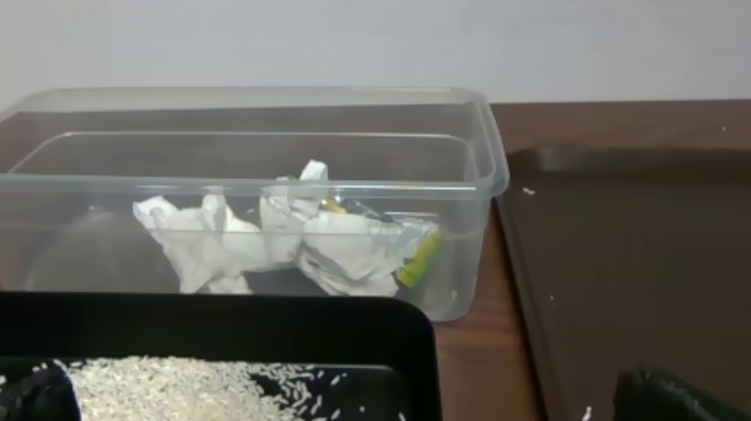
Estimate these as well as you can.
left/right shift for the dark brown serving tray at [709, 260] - right 24cm
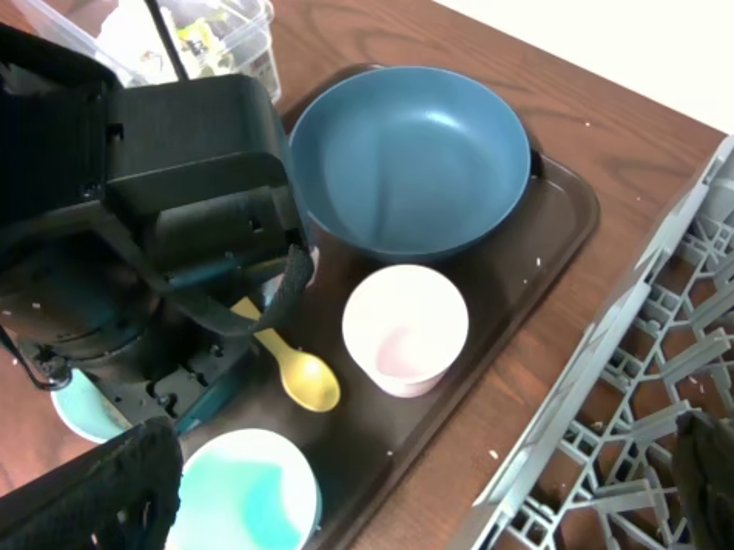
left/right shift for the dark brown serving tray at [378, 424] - left 3cm
